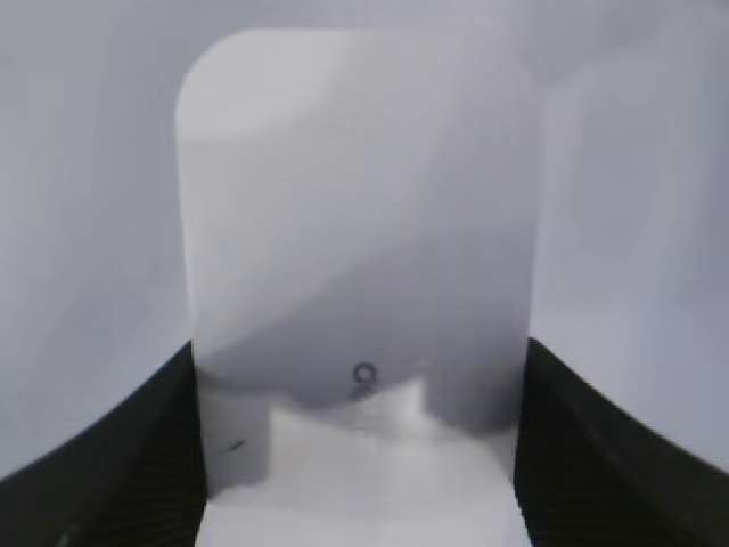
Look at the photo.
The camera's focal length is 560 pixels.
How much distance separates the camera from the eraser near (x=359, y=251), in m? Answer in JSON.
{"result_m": 0.097}
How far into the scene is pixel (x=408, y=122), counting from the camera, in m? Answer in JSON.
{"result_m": 0.093}
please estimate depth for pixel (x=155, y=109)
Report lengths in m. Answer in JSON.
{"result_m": 0.207}
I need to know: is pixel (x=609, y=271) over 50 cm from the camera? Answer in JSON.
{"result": false}
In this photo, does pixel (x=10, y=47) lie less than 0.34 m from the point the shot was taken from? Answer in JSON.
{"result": true}
